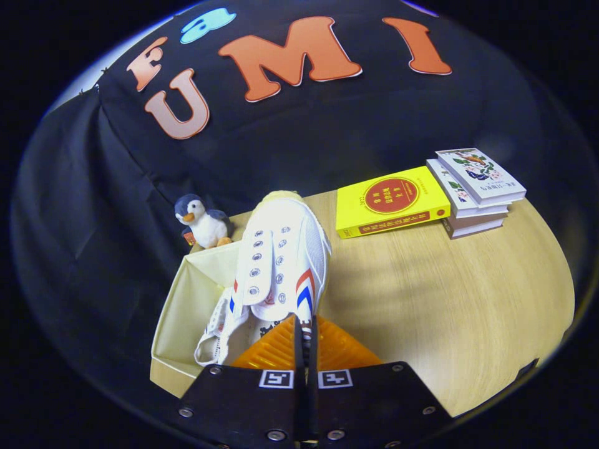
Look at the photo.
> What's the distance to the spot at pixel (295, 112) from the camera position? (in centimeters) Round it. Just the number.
53
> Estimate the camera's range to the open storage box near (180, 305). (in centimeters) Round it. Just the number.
32
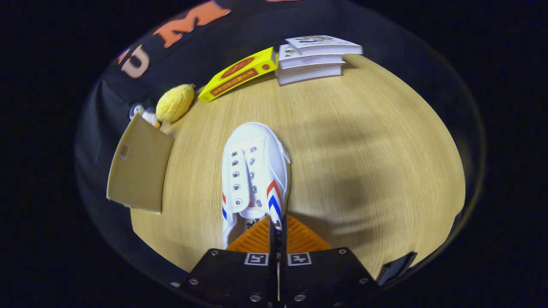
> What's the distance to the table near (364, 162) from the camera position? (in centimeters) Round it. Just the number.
15
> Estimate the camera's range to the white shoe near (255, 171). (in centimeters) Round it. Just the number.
16
